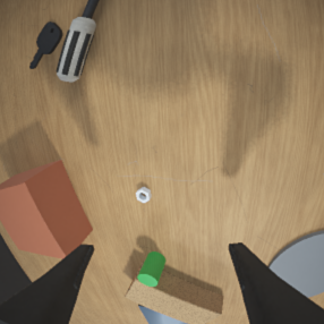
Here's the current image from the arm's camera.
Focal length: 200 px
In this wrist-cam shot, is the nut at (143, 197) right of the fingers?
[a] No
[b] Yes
[a] No
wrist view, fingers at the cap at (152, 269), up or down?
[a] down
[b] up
[a] down
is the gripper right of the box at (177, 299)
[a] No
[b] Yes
[a] No
